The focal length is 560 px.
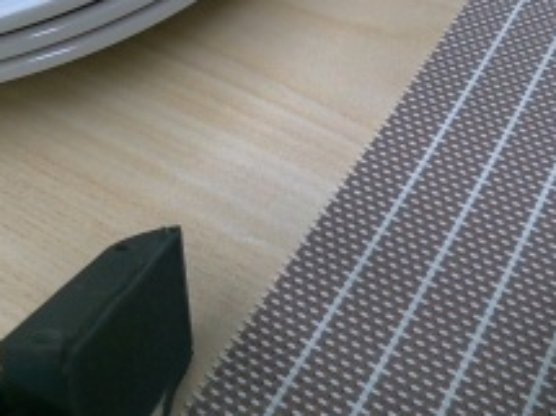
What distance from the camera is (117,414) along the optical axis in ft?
0.225

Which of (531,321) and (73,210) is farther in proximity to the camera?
(73,210)

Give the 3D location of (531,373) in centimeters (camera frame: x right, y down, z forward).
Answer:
(4.5, 2.9, 9.3)

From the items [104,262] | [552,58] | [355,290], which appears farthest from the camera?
[552,58]

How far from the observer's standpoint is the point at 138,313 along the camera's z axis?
0.241ft

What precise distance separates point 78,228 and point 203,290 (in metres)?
0.030

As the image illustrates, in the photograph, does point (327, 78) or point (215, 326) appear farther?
point (327, 78)

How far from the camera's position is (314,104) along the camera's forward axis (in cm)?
13.1

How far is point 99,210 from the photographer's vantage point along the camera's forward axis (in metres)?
0.122

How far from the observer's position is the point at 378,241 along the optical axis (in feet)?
0.361

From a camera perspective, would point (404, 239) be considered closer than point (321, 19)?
Yes

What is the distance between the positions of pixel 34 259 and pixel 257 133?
0.052 m

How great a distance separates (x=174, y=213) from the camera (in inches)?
4.71

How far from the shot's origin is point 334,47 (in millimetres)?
139

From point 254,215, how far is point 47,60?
0.052 metres

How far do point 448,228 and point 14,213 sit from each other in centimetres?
8.9

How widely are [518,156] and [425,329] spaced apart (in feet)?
0.148

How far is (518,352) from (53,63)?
107mm

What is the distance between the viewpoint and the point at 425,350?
98mm

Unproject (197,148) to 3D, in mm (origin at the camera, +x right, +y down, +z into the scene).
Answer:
(-17, -13, 128)

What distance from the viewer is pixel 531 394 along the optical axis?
0.301 ft

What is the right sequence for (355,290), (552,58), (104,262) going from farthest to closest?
(552,58) → (355,290) → (104,262)

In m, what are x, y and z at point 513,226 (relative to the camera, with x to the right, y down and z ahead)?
(0.048, 0.004, 0.108)
